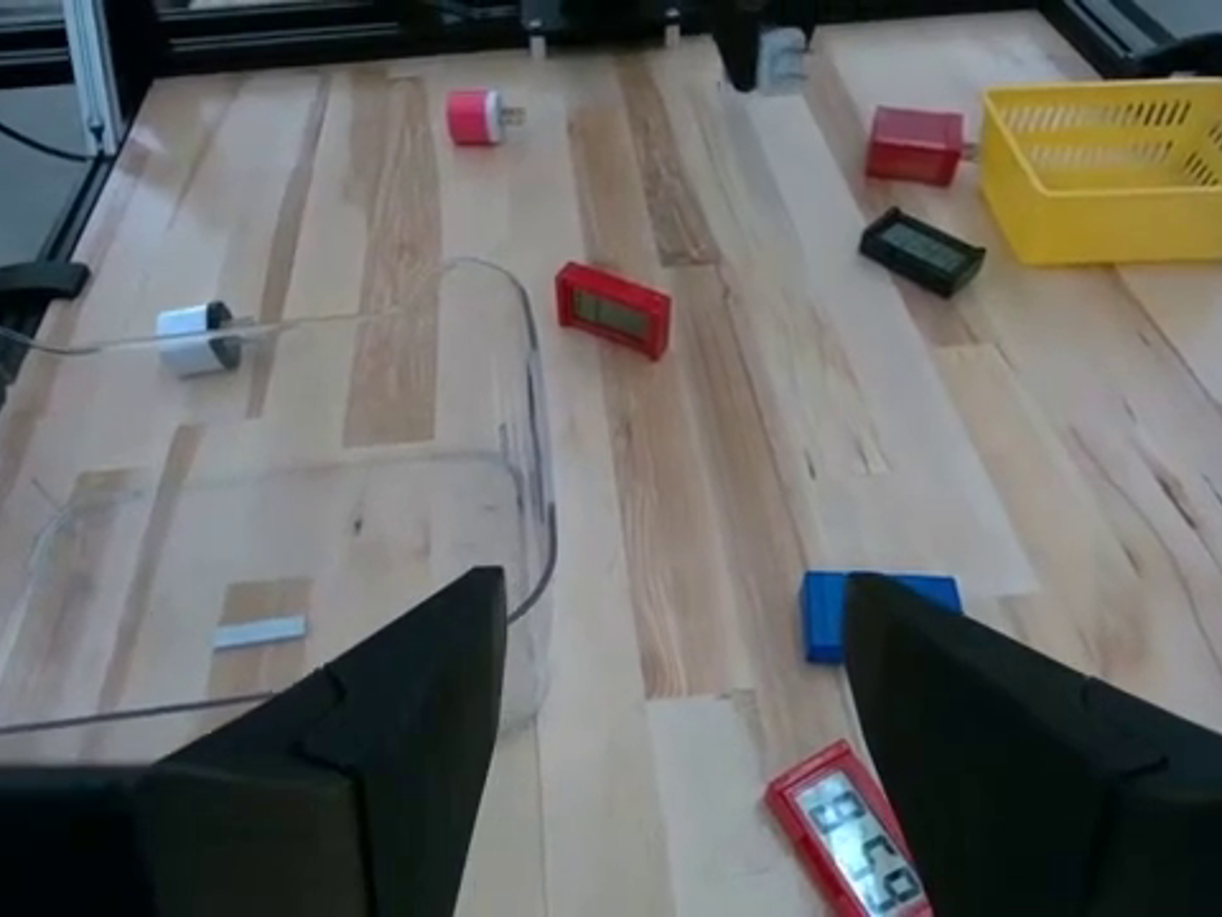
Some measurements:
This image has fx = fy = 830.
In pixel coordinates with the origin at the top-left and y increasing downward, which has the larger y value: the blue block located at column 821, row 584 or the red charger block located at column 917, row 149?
the blue block

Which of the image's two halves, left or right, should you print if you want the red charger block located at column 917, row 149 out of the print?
left

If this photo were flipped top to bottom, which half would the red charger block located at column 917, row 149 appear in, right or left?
right

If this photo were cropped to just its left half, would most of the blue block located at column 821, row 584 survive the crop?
no

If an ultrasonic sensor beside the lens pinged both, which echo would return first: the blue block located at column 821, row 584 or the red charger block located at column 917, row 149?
the blue block

